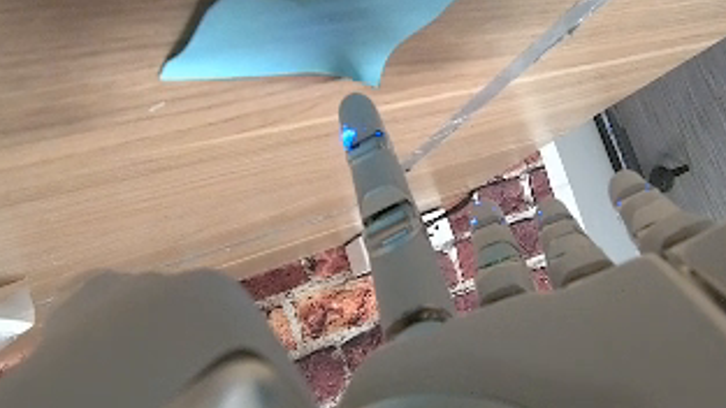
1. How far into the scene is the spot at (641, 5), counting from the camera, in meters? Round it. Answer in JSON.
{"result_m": 0.22}
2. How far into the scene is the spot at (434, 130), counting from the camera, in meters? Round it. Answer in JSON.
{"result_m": 0.32}
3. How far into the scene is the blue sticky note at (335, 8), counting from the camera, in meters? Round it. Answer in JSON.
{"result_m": 0.14}
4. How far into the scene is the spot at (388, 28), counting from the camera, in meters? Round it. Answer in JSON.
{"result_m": 0.16}
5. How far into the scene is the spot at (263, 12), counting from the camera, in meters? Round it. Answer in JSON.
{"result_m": 0.13}
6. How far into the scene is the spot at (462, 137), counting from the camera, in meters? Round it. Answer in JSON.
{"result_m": 0.36}
